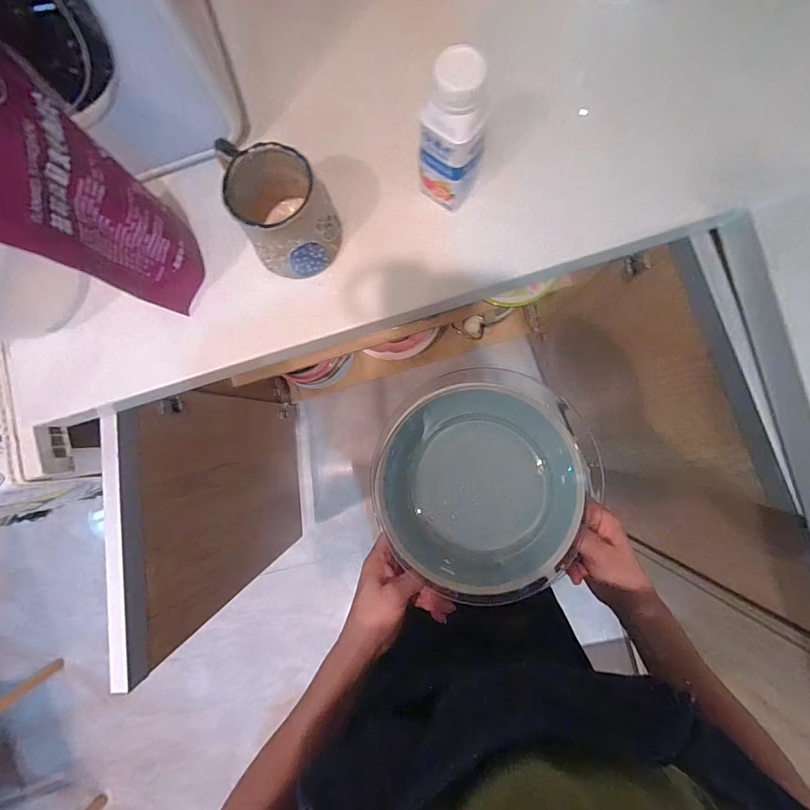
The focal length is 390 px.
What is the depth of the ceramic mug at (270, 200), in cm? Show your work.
Edges: (222, 138), (308, 278)
Physical span ≈ 15.9 cm
Span in the image = √((308 − 222)² + (278 − 138)²) = 164 px
Depth = focal length × physical span ÷ span in the image = 390 × 15.9 ÷ 164 = 37.8 cm
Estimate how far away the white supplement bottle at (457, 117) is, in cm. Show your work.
Edges: (457, 45), (448, 209)
Physical span ≈ 14.6 cm
Span in the image = √((457 − 448)² + (209 − 45)²) = 164 px
Depth = focal length × physical span ÷ span in the image = 390 × 14.6 ÷ 164 = 34.7 cm
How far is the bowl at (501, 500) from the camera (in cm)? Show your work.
Edges: (488, 367), (488, 606)
Physical span ≈ 23.2 cm
Span in the image = 606 − 367 = 239 px
Depth = focal length × physical span ÷ span in the image = 390 × 23.2 ÷ 239 = 37.9 cm
